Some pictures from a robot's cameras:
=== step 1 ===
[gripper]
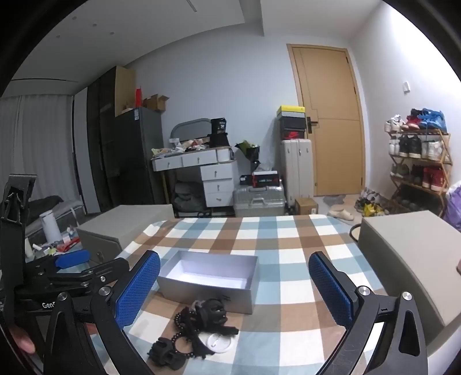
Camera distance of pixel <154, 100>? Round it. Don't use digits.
One hundred ninety-eight centimetres
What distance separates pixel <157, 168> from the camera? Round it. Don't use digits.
One hundred ninety-five centimetres
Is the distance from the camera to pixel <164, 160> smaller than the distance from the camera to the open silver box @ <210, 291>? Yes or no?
No
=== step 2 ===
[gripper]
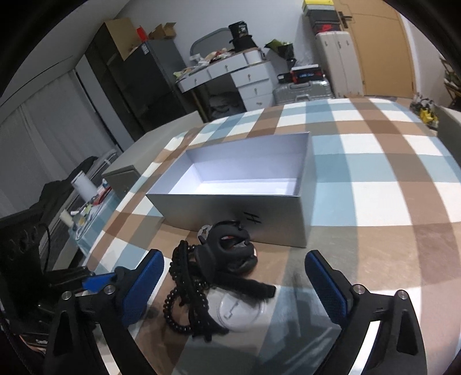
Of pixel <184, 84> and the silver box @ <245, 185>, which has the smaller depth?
The silver box @ <245, 185>
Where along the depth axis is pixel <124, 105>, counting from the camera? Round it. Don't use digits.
One hundred ninety-eight centimetres
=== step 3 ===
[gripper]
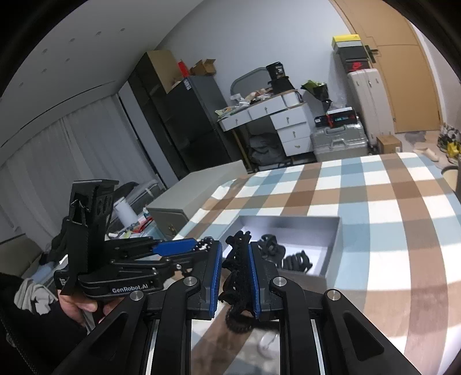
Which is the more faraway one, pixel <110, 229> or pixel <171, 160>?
Pixel <171, 160>
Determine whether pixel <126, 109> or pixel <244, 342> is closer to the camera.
Pixel <244, 342>
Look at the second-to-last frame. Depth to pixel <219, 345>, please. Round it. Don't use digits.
Eleven centimetres
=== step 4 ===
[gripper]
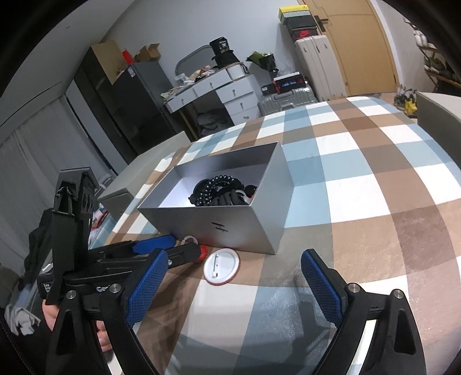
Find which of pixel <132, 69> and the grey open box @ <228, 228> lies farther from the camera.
Pixel <132, 69>
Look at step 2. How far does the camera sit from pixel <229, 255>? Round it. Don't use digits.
Thirteen centimetres
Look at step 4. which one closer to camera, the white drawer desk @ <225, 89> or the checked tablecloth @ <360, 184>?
The checked tablecloth
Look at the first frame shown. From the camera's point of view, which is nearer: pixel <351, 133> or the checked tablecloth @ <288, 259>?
The checked tablecloth @ <288, 259>
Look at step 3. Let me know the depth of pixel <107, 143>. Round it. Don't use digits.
Two hundred sixty centimetres
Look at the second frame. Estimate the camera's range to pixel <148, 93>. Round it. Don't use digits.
One hundred seventy-two centimetres
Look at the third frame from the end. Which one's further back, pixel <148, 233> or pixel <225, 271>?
Pixel <148, 233>
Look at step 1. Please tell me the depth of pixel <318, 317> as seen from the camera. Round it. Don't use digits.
Twenty-three centimetres
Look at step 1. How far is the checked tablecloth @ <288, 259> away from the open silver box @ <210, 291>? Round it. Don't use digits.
Twenty-two centimetres
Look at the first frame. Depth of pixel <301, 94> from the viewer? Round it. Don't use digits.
One hundred eighty-four centimetres
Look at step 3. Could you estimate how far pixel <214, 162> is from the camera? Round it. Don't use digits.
Two hundred thirty-two centimetres
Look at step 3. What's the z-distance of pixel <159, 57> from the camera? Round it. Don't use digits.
One hundred eighty-five centimetres
